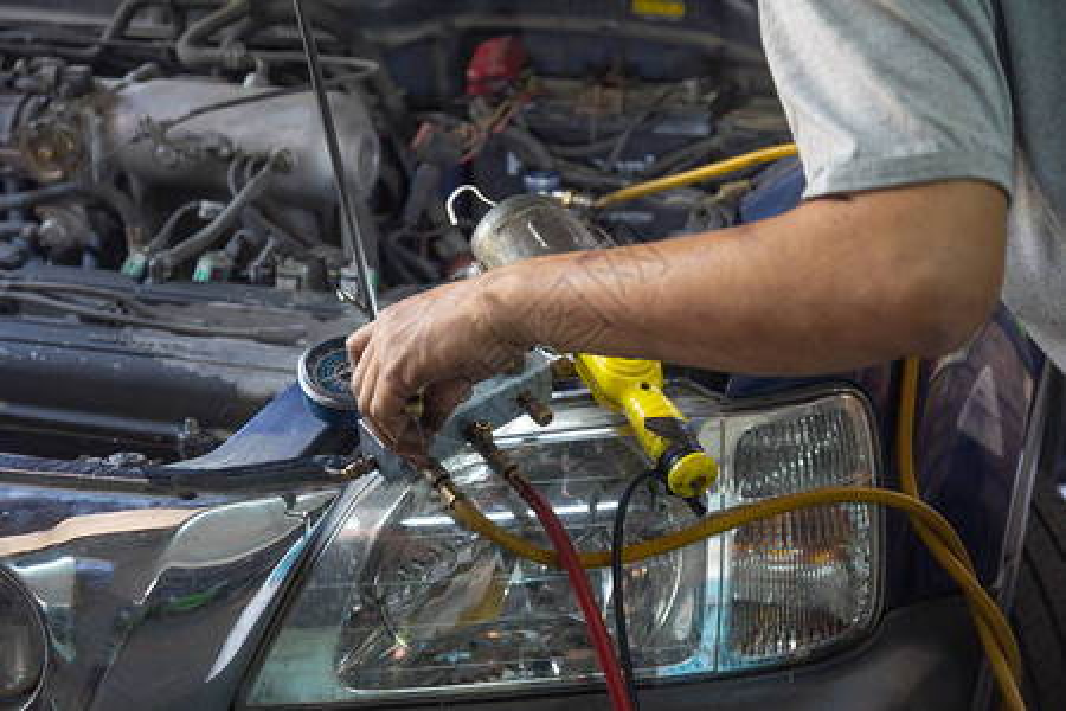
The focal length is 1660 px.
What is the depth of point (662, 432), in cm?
118.4
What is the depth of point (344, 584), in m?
1.206
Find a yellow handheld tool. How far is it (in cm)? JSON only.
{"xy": [598, 370], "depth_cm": 124.1}
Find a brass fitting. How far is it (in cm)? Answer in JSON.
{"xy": [496, 456], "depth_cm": 118.2}
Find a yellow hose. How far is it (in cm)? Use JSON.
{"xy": [697, 174], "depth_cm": 171.5}
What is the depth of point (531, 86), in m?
2.216
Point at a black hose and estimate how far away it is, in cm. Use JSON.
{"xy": [219, 221], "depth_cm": 183.8}
